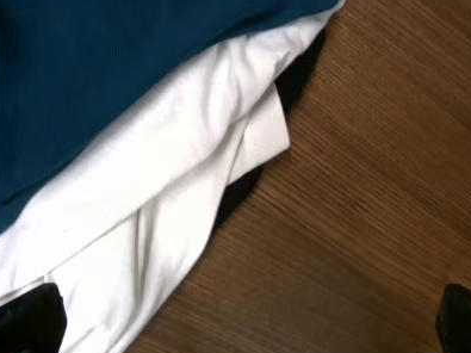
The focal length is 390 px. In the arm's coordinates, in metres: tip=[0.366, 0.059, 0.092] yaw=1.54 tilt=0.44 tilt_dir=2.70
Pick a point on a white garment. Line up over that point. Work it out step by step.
White garment: pixel (106, 236)
Going straight down, the gripper lands at: (217, 226)
Error right in the picture ≈ -0.048 m
Error up in the picture ≈ -0.001 m
Picture right, in the arm's axes = (cos(yaw), sin(yaw)) = (cos(1.54), sin(1.54)) = (0.031, 1.000)
Picture up, in the arm's axes = (-sin(yaw), cos(yaw)) = (-1.000, 0.031)
Move = error right × picture right + error up × picture up = -0.048 × (0.031, 1.000) + (-0.001) × (-1.000, 0.031) = (0.000, -0.048) m
Target = tip + move = (0.366, 0.059) + (0.000, -0.048) = (0.366, 0.011) m
Length of the move = √(0.000² + (-0.048)²) = 0.048 m
Already lined up (within 0.02 m)? 0.048 ≥ 0.02, so no
